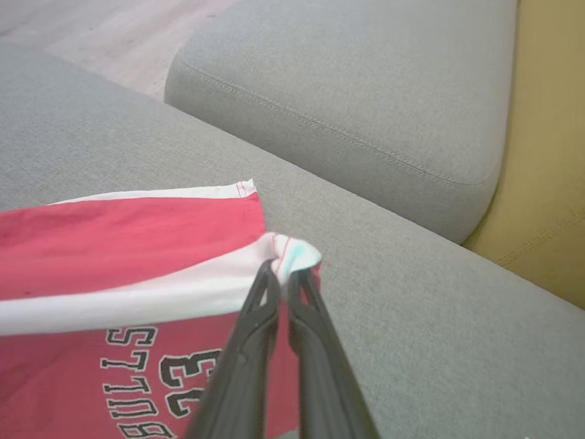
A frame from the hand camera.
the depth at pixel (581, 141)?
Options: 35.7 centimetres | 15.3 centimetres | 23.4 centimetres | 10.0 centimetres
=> 35.7 centimetres
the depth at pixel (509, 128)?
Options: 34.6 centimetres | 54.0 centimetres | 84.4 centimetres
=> 54.0 centimetres
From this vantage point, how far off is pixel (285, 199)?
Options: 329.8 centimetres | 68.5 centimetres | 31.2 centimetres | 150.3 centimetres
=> 31.2 centimetres
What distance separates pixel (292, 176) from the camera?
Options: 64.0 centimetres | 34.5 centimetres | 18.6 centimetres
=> 34.5 centimetres
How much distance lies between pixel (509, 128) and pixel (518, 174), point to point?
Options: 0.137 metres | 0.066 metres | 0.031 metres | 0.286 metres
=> 0.137 metres
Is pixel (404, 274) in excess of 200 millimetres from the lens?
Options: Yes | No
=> Yes
